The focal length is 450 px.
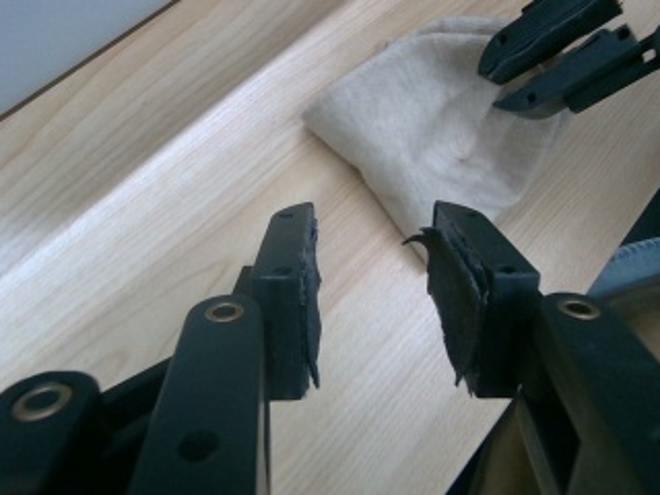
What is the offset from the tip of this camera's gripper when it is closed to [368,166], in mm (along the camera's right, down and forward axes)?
(3, -40, 66)

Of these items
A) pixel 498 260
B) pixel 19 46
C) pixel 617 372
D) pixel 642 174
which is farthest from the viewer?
pixel 642 174

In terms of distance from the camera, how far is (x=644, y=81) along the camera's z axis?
241 mm

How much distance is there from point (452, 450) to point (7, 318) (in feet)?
0.564

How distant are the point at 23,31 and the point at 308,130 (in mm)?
112

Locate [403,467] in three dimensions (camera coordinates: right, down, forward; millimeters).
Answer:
(29, 86, 174)

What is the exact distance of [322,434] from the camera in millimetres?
170

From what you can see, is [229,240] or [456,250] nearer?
[456,250]

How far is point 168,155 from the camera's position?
0.177 meters

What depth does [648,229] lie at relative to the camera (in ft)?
0.969

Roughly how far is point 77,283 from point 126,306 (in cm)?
1.9

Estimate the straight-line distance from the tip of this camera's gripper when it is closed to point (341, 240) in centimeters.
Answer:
7.4

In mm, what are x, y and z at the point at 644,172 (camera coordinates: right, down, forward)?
(165, -40, 229)

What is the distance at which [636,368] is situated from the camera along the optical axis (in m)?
0.060

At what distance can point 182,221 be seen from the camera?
0.174 m

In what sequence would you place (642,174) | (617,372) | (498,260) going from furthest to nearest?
(642,174), (498,260), (617,372)

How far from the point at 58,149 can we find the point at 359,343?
136mm

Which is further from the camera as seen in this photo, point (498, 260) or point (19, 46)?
point (19, 46)

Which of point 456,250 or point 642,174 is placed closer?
point 456,250

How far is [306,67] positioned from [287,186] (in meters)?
0.057

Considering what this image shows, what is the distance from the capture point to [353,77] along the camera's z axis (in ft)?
0.551

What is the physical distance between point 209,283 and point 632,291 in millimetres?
247

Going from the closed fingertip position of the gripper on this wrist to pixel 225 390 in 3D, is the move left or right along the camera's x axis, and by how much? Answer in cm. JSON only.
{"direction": "left", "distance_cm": 2.7}

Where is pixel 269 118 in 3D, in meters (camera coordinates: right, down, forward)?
(-0.026, -0.054, 0.190)

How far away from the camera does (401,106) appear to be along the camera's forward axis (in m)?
0.174

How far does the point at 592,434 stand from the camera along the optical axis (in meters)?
0.054

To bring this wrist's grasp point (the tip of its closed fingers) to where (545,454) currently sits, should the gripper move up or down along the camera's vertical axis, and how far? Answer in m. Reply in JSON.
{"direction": "down", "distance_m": 0.025}
